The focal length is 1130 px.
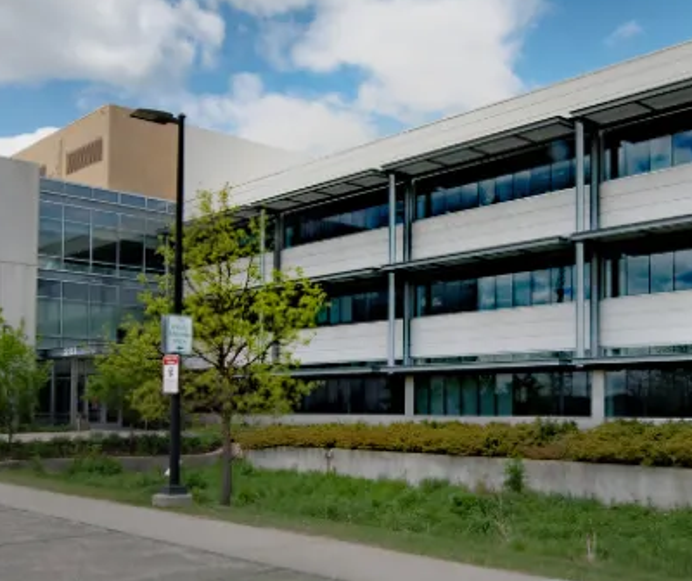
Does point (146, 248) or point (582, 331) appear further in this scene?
point (146, 248)

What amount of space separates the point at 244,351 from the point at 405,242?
18941mm

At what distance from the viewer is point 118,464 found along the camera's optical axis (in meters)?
35.1

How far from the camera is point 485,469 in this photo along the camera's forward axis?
31.2 meters

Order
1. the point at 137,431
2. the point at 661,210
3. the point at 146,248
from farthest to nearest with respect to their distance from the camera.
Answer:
the point at 146,248 > the point at 137,431 > the point at 661,210

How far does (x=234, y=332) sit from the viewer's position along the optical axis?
2351 cm

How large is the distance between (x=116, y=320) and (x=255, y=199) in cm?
1409

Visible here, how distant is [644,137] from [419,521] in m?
16.2

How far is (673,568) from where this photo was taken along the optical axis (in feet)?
53.8

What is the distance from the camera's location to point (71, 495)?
73.9 ft

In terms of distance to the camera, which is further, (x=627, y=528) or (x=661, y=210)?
(x=661, y=210)

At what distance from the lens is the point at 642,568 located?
15.7 meters

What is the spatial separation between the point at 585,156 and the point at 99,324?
34266 millimetres

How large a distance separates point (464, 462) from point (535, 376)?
6017mm

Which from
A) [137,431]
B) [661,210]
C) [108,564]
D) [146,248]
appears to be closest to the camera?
[108,564]

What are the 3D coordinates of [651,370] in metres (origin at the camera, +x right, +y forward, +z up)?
(9.02, 33.10, -2.36)

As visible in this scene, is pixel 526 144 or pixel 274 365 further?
pixel 526 144

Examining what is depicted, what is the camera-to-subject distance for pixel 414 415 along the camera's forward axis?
41.9m

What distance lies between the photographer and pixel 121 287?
6298 centimetres

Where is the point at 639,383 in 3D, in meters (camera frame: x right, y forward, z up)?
(8.72, 33.38, -2.73)

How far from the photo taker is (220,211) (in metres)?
24.9

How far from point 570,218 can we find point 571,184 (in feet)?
4.57

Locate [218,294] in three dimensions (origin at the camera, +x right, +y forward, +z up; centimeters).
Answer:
(-264, 2390, -7)
